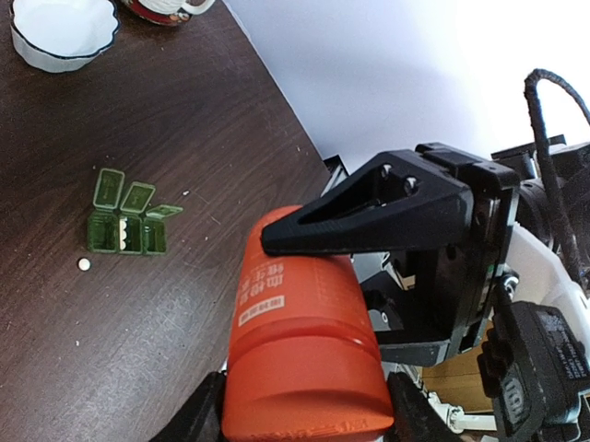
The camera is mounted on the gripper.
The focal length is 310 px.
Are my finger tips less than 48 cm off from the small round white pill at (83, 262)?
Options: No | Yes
Yes
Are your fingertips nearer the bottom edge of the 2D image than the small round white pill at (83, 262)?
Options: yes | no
yes
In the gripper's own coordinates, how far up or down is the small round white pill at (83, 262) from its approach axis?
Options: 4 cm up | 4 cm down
4 cm down
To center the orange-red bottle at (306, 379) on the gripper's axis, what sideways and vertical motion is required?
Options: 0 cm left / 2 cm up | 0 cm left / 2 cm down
0 cm left / 2 cm up
